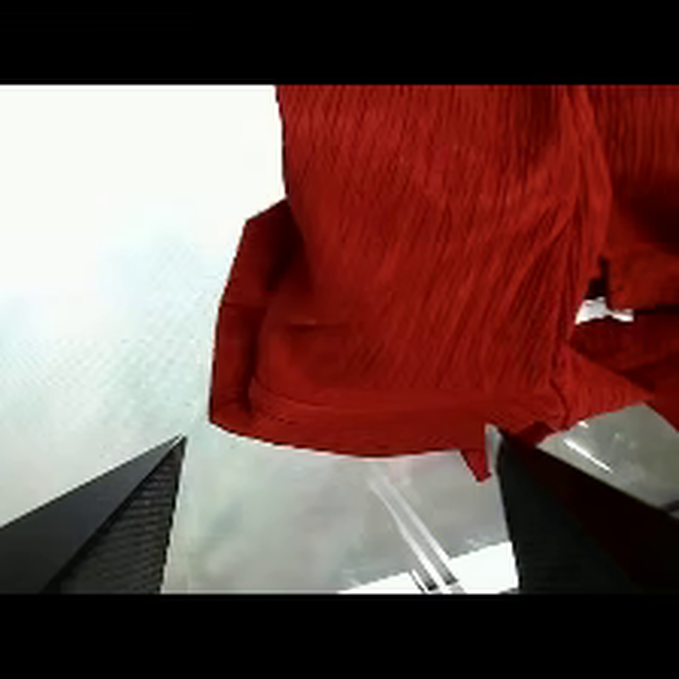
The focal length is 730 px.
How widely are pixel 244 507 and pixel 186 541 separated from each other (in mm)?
28

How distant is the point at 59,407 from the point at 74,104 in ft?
0.391

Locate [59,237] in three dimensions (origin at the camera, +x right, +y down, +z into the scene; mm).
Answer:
(-101, -44, 285)

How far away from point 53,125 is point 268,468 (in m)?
0.163

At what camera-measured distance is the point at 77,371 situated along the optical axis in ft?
0.966

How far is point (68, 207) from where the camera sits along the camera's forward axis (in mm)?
284

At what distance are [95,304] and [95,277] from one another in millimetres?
11

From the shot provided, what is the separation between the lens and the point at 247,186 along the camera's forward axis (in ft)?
0.966

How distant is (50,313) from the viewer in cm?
28.9

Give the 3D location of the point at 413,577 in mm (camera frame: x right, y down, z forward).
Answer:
(45, 105, 336)

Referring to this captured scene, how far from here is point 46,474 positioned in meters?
0.299

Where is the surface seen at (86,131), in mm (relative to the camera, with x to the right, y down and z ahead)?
(-89, -85, 281)

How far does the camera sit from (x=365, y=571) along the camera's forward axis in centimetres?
33.1

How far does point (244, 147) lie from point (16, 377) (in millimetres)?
130

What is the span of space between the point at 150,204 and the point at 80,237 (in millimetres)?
30

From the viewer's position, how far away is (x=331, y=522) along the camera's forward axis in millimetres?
324

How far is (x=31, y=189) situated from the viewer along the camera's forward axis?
28.1 cm

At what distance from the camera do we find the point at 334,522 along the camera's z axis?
32.5cm
